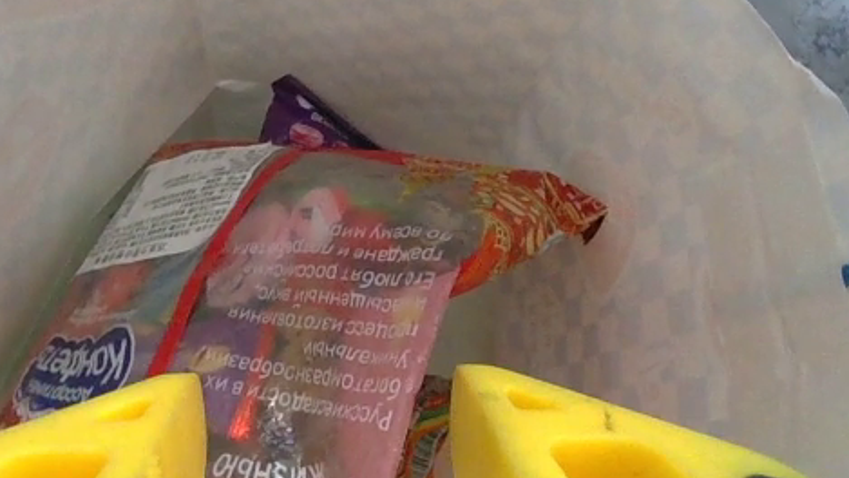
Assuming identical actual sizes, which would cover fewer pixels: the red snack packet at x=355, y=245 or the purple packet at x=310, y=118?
the purple packet
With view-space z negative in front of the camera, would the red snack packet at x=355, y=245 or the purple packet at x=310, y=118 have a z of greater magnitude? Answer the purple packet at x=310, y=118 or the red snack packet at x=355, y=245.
the purple packet
